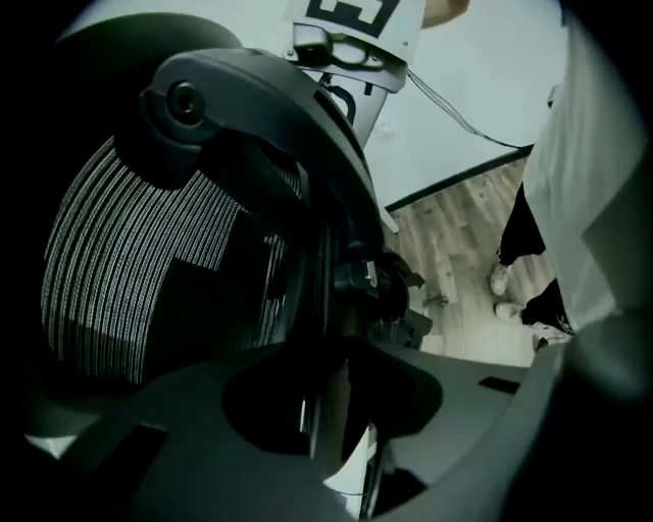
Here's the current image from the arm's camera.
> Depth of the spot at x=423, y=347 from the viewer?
30.1 inches
